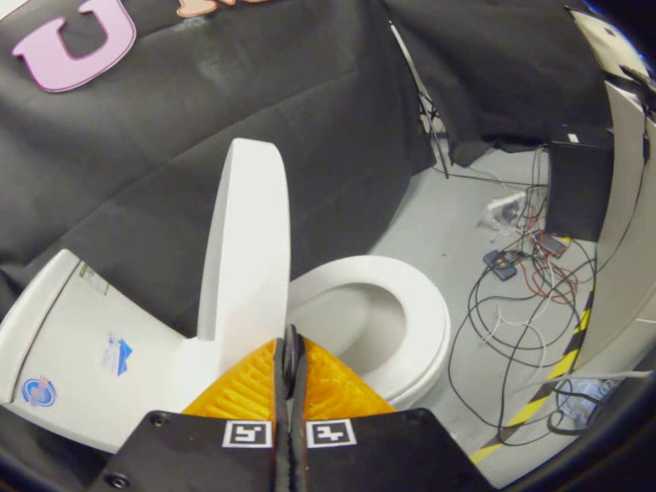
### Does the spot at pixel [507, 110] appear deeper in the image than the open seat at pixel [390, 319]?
yes

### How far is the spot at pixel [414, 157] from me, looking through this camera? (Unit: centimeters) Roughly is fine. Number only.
114

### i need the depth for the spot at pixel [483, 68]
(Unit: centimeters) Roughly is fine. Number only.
90

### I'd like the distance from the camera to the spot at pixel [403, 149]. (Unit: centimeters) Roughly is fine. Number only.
99

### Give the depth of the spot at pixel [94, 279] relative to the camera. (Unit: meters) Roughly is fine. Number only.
0.34

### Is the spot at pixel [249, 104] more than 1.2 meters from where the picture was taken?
no

